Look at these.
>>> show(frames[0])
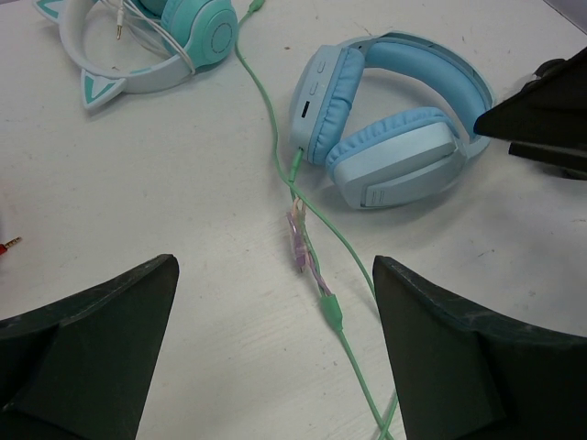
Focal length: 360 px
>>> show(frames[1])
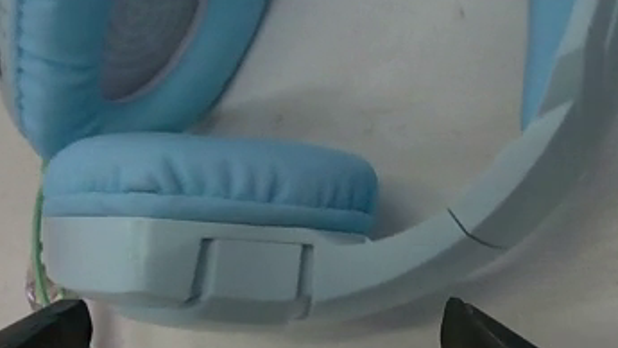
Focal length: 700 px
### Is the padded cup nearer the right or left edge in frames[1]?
left

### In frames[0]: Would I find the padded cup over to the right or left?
right

